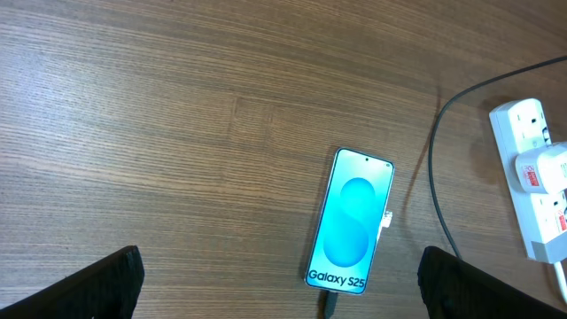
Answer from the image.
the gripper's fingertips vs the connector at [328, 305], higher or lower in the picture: Higher.
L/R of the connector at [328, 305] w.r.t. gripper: Right.
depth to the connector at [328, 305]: 0.30 m.
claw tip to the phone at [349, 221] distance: 0.22 m.
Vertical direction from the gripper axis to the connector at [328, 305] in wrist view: Down.
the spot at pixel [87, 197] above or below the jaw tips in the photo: Above.
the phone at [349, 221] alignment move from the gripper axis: Right 0.07 m, then down 0.12 m.
